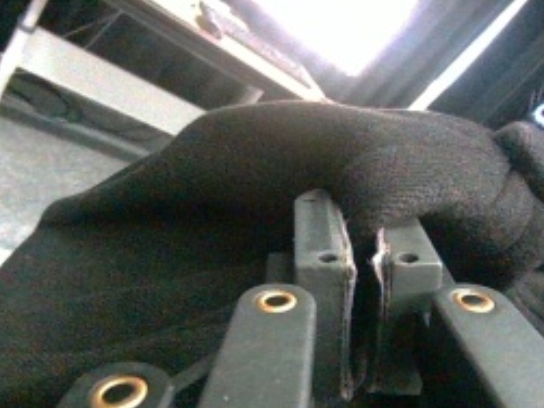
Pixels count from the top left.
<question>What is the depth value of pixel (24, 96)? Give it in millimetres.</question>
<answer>1817 millimetres</answer>
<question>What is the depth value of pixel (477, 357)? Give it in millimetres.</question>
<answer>60 millimetres</answer>
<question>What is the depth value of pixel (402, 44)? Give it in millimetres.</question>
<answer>2161 millimetres</answer>
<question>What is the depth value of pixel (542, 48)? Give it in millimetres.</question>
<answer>1209 millimetres</answer>
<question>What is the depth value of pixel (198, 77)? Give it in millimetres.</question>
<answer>2009 millimetres</answer>
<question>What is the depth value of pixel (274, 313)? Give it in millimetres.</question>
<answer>71 millimetres</answer>
